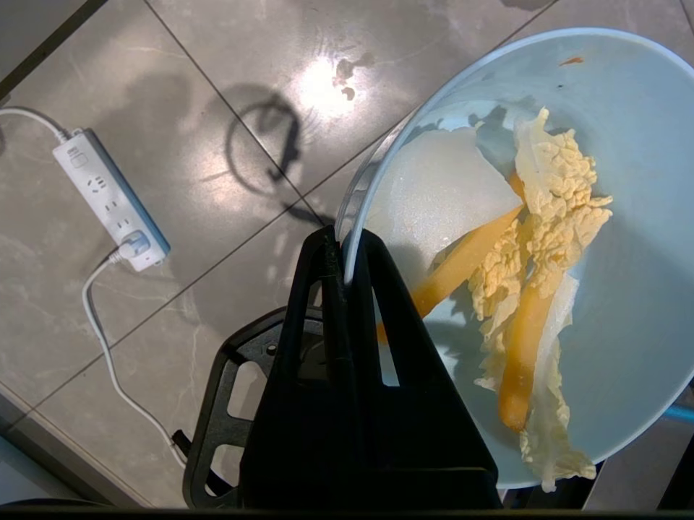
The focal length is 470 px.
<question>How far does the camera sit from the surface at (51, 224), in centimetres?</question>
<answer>69.4 centimetres.</answer>
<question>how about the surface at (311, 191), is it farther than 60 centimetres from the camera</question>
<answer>Yes.</answer>
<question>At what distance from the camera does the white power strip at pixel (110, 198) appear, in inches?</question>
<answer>26.3 inches.</answer>
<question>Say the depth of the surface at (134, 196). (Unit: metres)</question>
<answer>0.692 metres.</answer>
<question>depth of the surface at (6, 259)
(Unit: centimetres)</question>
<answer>70.0 centimetres.</answer>
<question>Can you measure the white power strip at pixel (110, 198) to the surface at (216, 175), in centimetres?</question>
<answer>15.8 centimetres.</answer>
